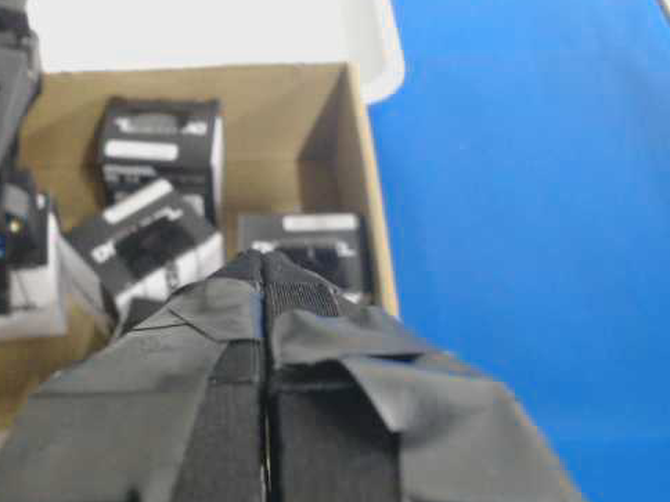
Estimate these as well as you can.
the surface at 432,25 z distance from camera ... 0.605 m
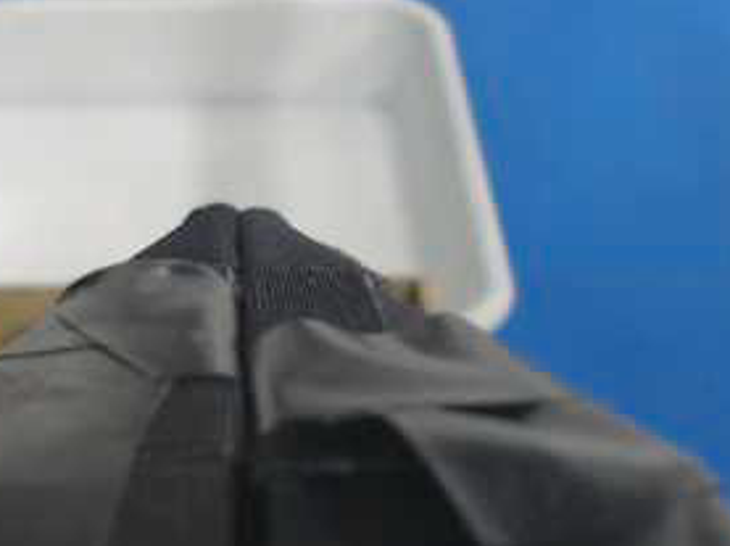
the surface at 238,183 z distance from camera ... 0.692 m
